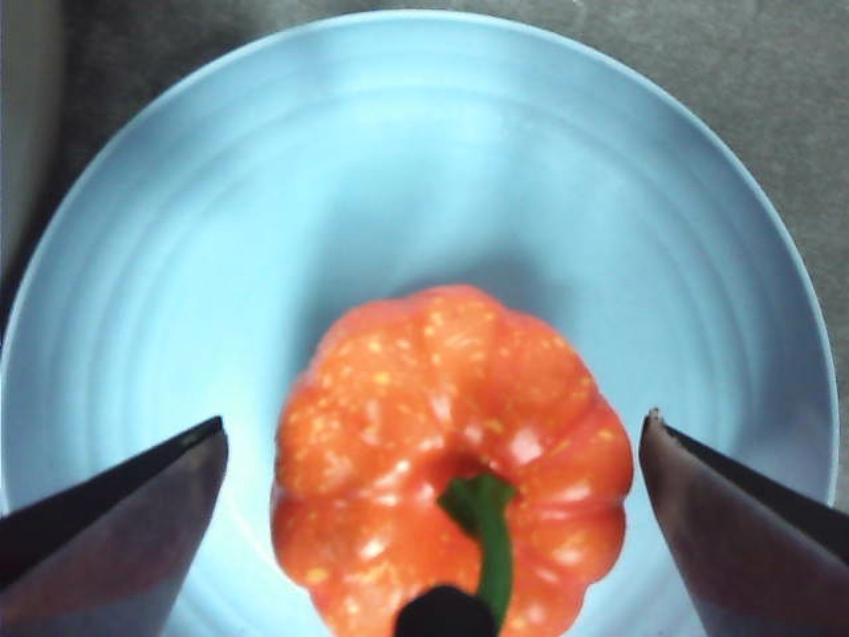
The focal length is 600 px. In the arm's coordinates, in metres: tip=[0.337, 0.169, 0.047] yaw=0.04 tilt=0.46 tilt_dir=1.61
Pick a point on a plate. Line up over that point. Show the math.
Plate: at (174, 239)
Spot straight below the gripper: (434, 432)
Error right in the image ≈ -0.070 m
Error up in the image ≈ 0.048 m
Image right, in the arm's axes = (cos(yaw), sin(yaw)) = (cos(0.04), sin(0.04)) = (0.999, 0.040)
Image up, in the arm's axes = (-sin(yaw), cos(yaw)) = (-0.040, 0.999)
Move = error right * image right + error up * image up = -0.070 * (0.999, 0.040) + 0.048 * (-0.040, 0.999) = (-0.072, 0.045) m
New position = tip + move = (0.337, 0.169) + (-0.072, 0.045) = (0.265, 0.214) m
Length of the move = sqrt((-0.072)^2 + 0.045^2) = 0.085 m
Lined up already (within 0.02 m)? 0.085 >= 0.02, so no
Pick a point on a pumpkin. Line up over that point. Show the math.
Pumpkin: at (458, 510)
Spot straight below the gripper: (434, 432)
Error right in the image ≈ 0.004 m
Error up in the image ≈ -0.010 m
Image right, in the arm's axes = (cos(yaw), sin(yaw)) = (cos(0.04), sin(0.04)) = (0.999, 0.040)
Image up, in the arm's axes = (-sin(yaw), cos(yaw)) = (-0.040, 0.999)
Move = error right * image right + error up * image up = 0.004 * (0.999, 0.040) + (-0.010) * (-0.040, 0.999) = (0.004, -0.010) m
New position = tip + move = (0.337, 0.169) + (0.004, -0.010) = (0.341, 0.159) m
Length of the move = sqrt(0.004^2 + (-0.010)^2) = 0.011 m
Lined up already (within 0.02 m)? 0.011 < 0.02, so yes
